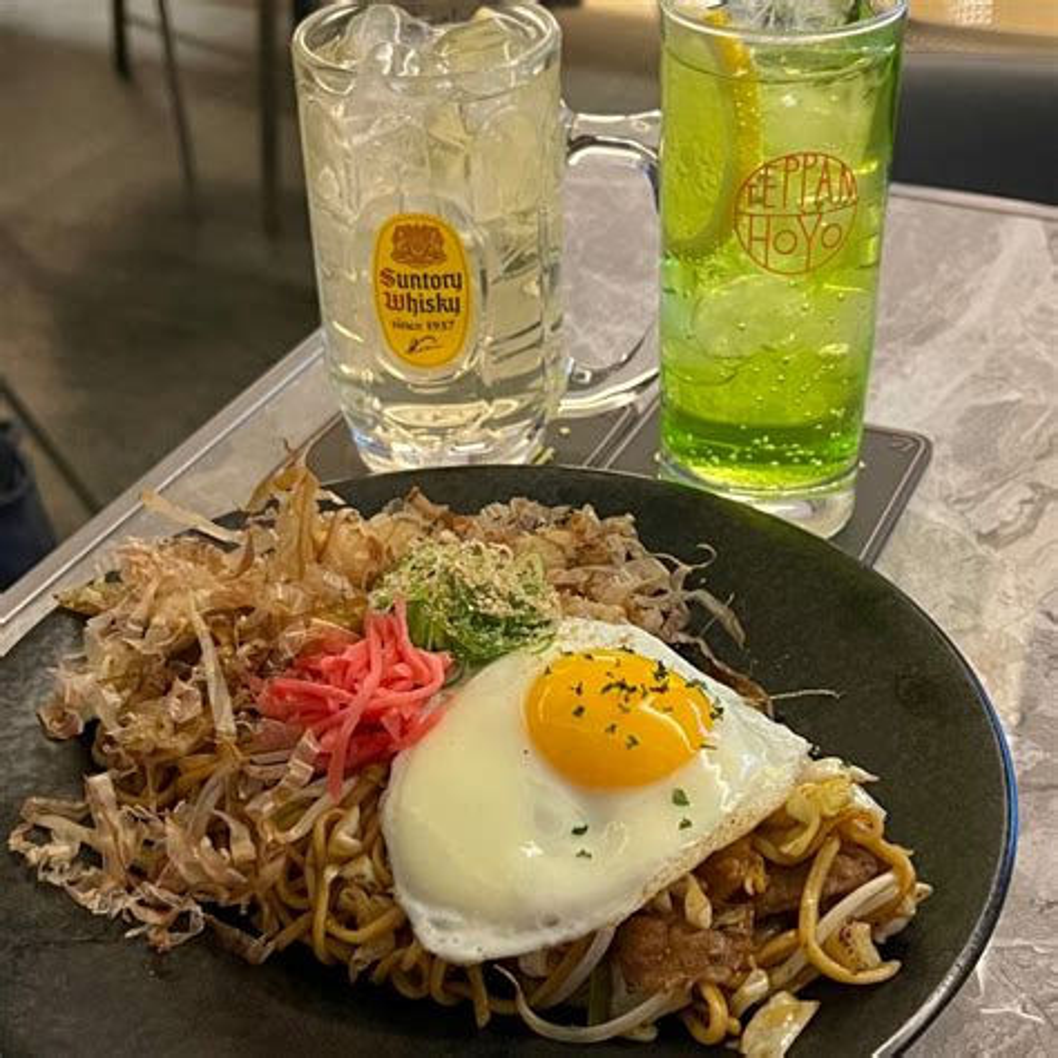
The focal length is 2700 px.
Query: Find the distance between the fried egg and the camera. (in meters) Digits only.
Result: 0.646
Query: Find the distance between the stir-fried meat piece at pixel (681, 954) and the camera. (in meters) Digits only.
Result: 0.630
Query: Which sits closer to the camera, the mug handle or the egg yolk, in this frame?
Result: egg yolk
Query: How far is it from the mug handle at pixel (641, 351) over to the ice cube at pixel (478, 45)? (in meters) Digits only.
Result: 0.131
